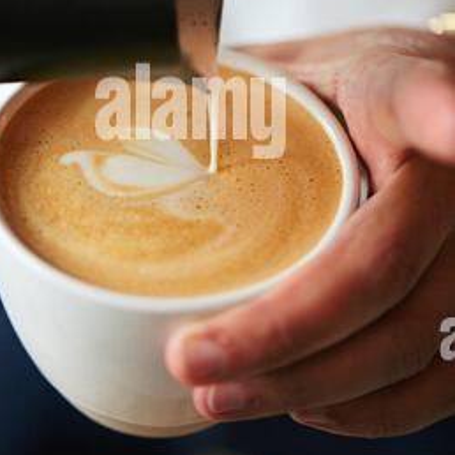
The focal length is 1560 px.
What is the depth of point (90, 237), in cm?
40.7
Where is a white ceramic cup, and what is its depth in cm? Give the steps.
Position in the image: (113, 321)
Edge pixels: (36, 360), (346, 138)
Size in the image = √((346 - 36)² + (360 - 138)²) = 381 px
True size ≈ 9.7 cm
Distance from the camera = focal length × true size / size in the image = 1560 × 9.7 / 381 = 39.7 cm
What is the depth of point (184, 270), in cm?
40.1
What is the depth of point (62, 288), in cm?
38.6
